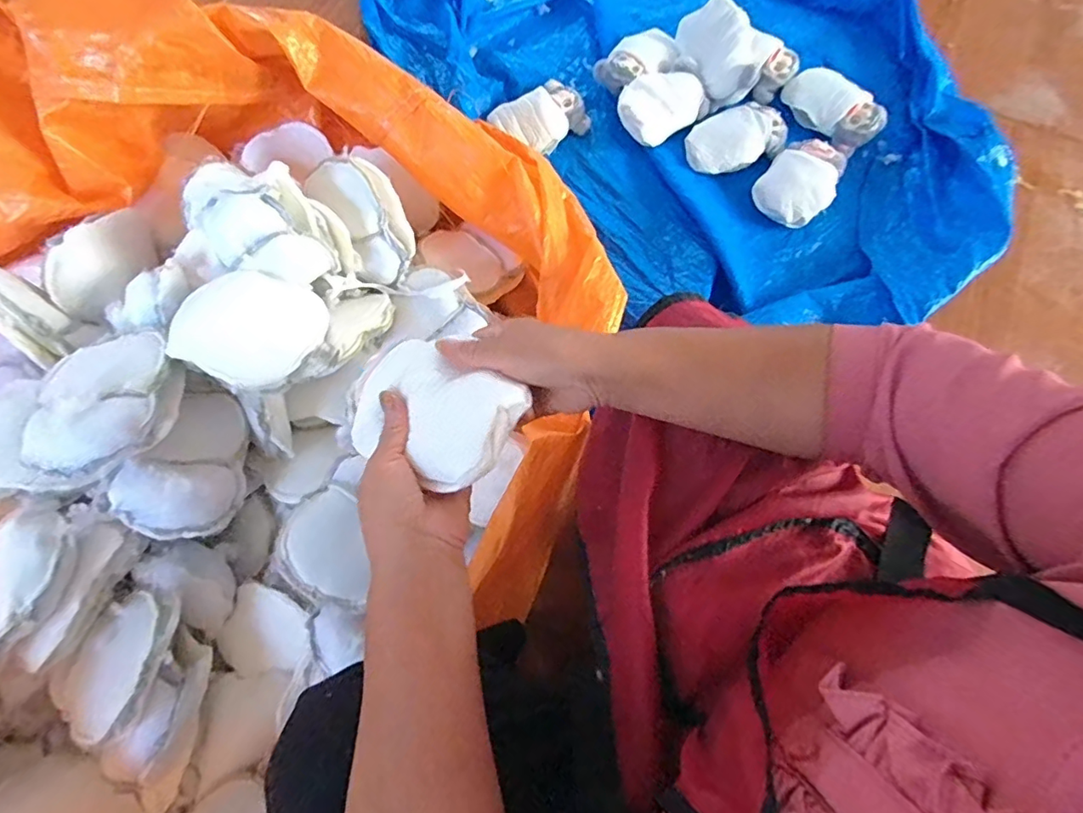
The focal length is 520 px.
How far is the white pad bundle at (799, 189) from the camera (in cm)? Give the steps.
Edge pixels: (830, 144), (771, 220)
Actual size ≈ 17.2 cm
Apparent size = √((830 - 771)² + (220 - 144)²) = 96 px
Depth = focal length · actual size / apparent size = 520 · 17.2 / 96 = 93.2 cm
